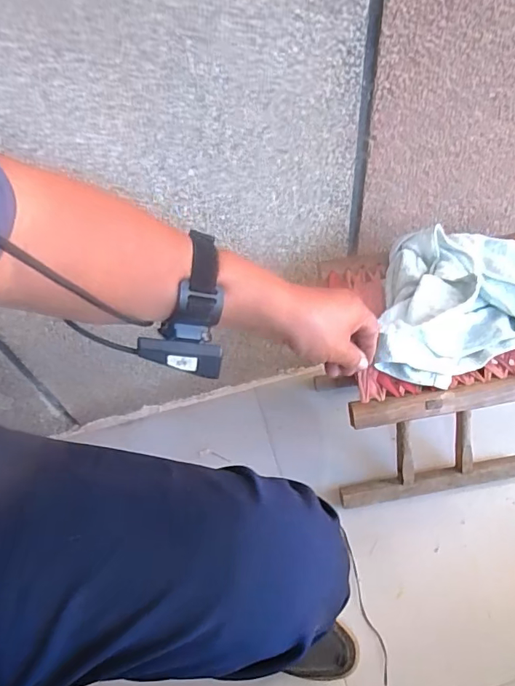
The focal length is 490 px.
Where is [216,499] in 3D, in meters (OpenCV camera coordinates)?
(-0.023, 0.104, 0.295)

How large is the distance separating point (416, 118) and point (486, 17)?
0.340ft

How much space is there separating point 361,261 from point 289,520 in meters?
0.450

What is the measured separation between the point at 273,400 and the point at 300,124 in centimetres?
47.1

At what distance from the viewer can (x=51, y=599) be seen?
297mm

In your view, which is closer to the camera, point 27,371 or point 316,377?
point 27,371

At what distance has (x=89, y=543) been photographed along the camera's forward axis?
0.971 feet

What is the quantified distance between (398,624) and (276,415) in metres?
0.414

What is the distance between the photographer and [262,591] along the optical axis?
0.259m

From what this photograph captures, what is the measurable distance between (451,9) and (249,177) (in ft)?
0.812

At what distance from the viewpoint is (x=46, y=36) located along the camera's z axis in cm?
47.9

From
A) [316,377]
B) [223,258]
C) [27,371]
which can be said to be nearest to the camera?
[223,258]

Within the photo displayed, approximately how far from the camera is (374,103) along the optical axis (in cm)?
58.3

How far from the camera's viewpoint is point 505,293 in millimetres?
572

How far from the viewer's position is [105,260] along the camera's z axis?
1.203ft

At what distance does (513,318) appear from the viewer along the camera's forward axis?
565mm

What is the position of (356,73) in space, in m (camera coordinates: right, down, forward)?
(0.108, -0.250, 0.553)

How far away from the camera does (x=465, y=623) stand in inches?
24.25

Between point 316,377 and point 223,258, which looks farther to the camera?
point 316,377

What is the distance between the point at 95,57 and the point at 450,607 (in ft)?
2.514

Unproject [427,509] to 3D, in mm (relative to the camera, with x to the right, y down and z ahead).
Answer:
(285, 286, 735)

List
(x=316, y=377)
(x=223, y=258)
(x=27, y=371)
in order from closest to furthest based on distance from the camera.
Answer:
(x=223, y=258) → (x=27, y=371) → (x=316, y=377)
